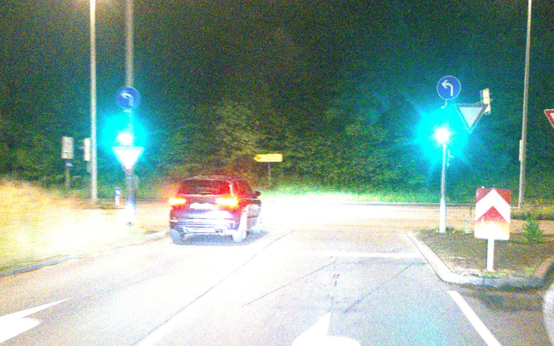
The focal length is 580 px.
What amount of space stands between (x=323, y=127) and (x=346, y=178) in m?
4.14

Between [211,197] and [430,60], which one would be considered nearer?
[211,197]

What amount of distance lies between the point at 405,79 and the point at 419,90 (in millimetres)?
5986

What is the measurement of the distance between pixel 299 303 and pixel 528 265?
15.5 ft

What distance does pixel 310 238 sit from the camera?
15112 mm

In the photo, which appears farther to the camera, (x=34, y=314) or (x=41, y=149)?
(x=41, y=149)

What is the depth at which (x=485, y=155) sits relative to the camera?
42.2 metres

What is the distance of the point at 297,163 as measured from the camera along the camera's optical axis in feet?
141

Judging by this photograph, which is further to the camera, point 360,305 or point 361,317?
point 360,305

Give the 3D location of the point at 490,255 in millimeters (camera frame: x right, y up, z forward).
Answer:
(4042, -1491, 10996)

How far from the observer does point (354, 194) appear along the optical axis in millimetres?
39018

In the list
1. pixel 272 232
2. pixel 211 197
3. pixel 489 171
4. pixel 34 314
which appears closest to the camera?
pixel 34 314

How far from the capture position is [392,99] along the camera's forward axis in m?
42.8

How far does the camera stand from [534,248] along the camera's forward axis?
11967mm

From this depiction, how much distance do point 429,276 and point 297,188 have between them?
103 ft

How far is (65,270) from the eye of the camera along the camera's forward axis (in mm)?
9452

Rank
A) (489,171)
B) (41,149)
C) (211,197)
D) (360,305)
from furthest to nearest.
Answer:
(41,149) → (489,171) → (211,197) → (360,305)

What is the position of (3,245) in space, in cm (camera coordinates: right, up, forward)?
(-417, -105, 879)

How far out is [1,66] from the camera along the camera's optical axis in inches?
1802

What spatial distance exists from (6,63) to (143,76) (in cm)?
1044

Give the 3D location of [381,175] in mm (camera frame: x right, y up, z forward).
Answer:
(7121, -149, 39690)

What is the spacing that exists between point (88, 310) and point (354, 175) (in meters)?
35.2

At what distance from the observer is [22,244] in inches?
363
